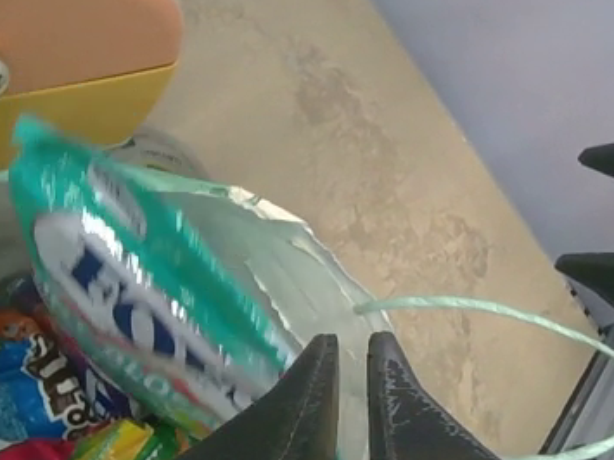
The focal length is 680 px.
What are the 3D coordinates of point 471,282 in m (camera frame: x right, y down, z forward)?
(0.168, 0.054, 0.674)

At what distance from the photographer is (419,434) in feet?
0.284

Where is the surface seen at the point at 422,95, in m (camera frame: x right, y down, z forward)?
(0.130, -0.149, 0.740)

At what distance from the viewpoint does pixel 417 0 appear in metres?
0.765

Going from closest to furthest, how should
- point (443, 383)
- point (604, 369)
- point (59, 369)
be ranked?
point (59, 369), point (443, 383), point (604, 369)

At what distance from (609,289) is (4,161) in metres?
0.338

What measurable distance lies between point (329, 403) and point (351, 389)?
0.509 ft

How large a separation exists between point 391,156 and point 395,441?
60.8 centimetres

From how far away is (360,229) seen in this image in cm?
62.2

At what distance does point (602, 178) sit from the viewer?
71.3cm

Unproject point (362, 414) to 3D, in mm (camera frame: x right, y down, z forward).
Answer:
(22, 71, 258)

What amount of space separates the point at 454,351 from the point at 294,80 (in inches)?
11.74

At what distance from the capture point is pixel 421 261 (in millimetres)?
646

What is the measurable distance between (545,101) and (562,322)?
249mm

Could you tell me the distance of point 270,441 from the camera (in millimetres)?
87

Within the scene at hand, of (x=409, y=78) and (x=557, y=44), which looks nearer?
(x=557, y=44)

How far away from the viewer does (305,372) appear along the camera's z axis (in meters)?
0.114

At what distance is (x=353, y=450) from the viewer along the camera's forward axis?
25.2cm

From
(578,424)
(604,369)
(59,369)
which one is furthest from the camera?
(604,369)

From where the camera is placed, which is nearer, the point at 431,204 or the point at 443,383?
the point at 443,383

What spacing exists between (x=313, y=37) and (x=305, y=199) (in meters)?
0.185

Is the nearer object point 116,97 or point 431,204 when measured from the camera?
point 116,97

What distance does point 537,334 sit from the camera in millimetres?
697
